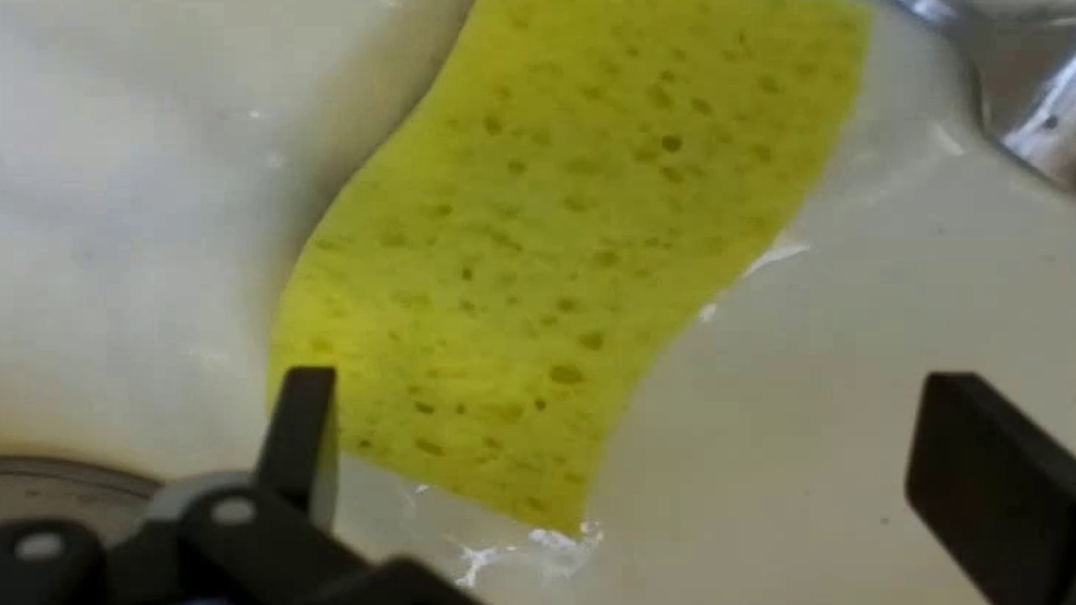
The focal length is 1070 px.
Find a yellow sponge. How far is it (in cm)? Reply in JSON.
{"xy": [596, 169], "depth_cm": 19.9}
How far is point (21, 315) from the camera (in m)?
0.23
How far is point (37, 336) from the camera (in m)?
0.23
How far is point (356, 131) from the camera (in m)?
0.21
